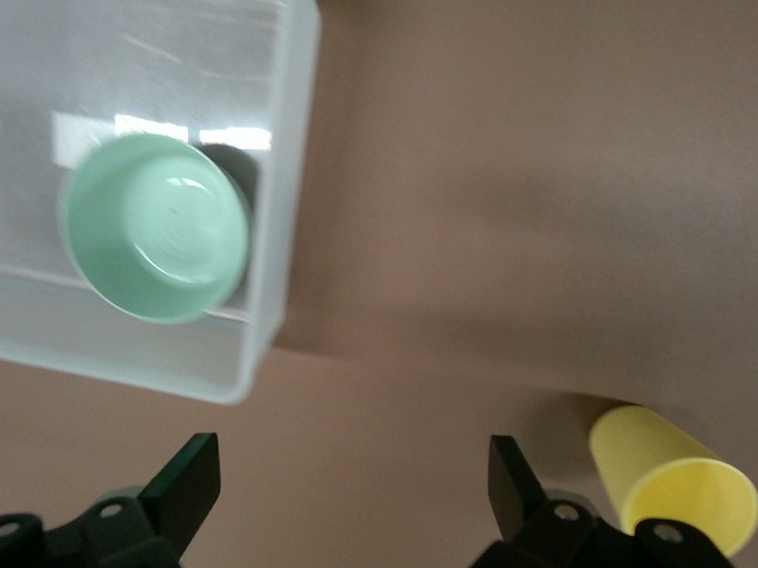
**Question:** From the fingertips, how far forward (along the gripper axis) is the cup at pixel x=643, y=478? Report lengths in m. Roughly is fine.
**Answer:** 0.10m

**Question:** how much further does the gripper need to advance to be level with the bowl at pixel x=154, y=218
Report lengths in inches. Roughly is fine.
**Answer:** 7in

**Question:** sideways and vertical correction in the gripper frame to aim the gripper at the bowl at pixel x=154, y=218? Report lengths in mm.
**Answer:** 155mm to the left, 99mm up

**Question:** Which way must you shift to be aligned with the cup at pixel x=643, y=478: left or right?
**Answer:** Right

